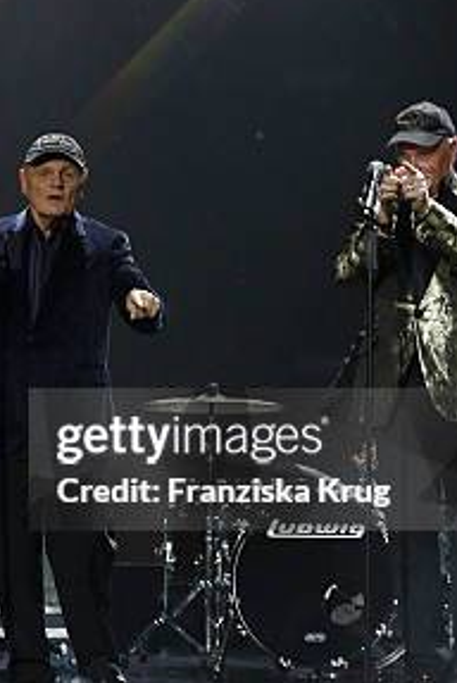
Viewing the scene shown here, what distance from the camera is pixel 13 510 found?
585 inches

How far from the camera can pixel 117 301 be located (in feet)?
49.1

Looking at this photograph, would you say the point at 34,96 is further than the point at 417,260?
Yes

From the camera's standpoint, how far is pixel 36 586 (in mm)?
14938

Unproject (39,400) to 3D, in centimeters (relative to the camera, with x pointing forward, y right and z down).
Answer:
(1489, -58, 18)

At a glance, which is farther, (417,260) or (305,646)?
(305,646)

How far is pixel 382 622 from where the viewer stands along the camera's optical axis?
17.3 metres

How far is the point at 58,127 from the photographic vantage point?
2061cm

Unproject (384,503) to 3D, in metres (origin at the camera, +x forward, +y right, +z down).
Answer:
(14.85, 0.47, 0.49)

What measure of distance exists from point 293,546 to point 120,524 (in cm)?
210

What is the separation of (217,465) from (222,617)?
1090mm

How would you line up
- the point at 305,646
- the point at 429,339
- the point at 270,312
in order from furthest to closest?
the point at 270,312
the point at 305,646
the point at 429,339

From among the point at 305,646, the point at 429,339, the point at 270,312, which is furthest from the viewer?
the point at 270,312

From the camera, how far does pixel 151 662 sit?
1749 centimetres

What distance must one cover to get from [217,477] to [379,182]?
194 cm

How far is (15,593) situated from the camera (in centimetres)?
1491

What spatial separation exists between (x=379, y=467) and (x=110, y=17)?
626 centimetres

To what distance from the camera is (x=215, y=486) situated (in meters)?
15.9

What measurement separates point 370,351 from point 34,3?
679cm

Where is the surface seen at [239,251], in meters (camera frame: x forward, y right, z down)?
(20.44, 0.05, -0.38)

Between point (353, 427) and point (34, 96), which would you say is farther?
point (34, 96)

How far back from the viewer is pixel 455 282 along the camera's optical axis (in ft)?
46.8

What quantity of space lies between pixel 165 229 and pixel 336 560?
11.4 feet
